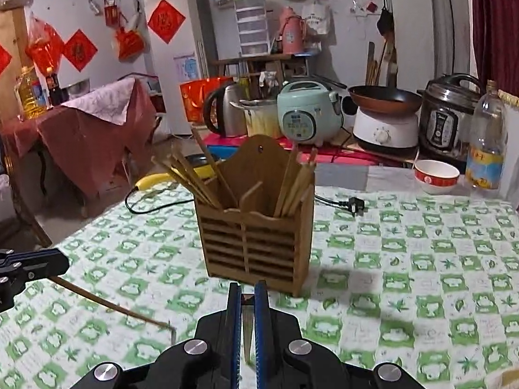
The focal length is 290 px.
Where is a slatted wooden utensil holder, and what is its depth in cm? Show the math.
Position in the image: (246, 244)
Edges: (247, 282), (262, 135)
Size in pixels = sqrt((262 - 247)**2 + (282 - 135)**2) = 148 px
Real size ~ 20.1 cm
Depth = focal length * real size / size in pixels = 290 * 20.1 / 148 = 39.4 cm
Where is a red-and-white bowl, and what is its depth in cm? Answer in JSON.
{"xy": [436, 177], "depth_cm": 55.4}
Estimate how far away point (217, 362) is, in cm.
7.4
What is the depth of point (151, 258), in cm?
47.7
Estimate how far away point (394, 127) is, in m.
0.757
